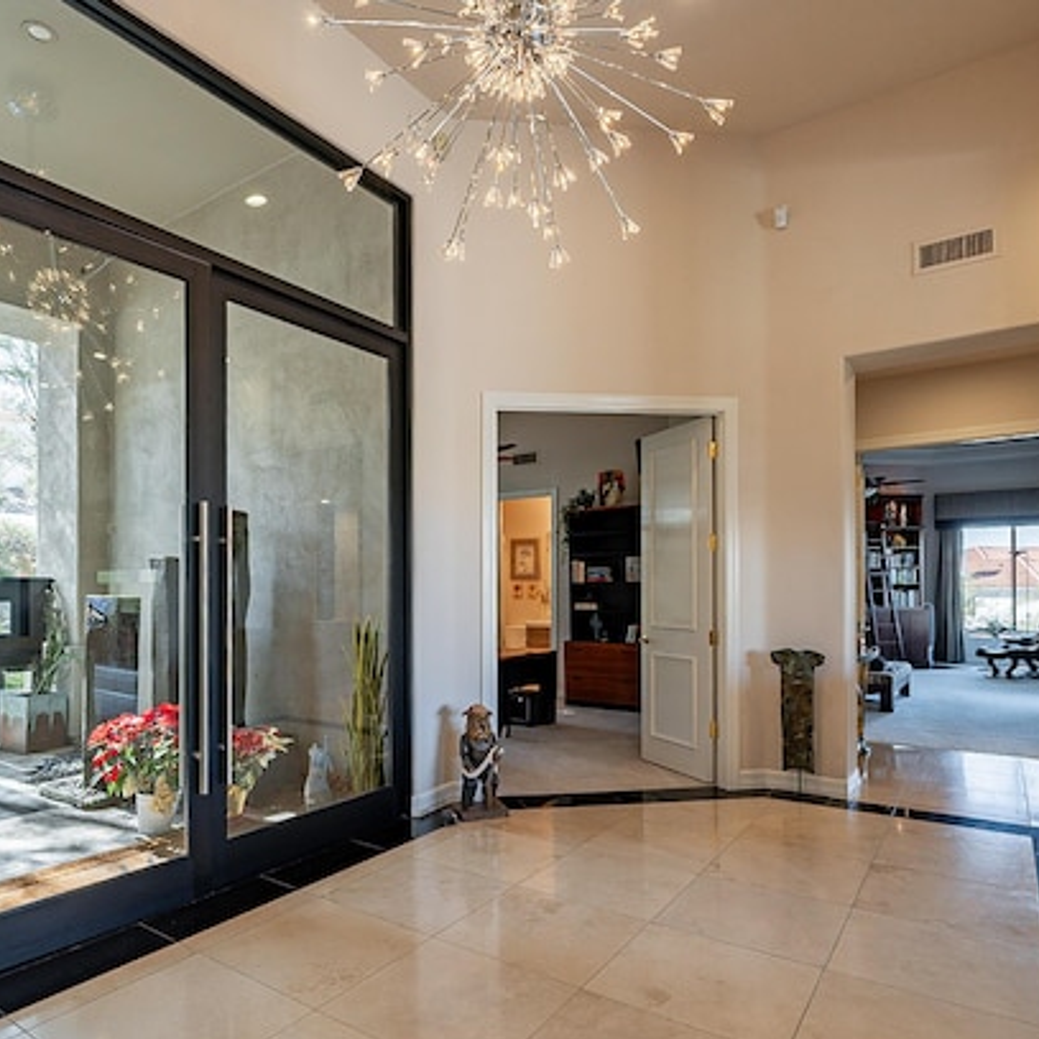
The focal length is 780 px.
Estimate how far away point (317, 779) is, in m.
4.070
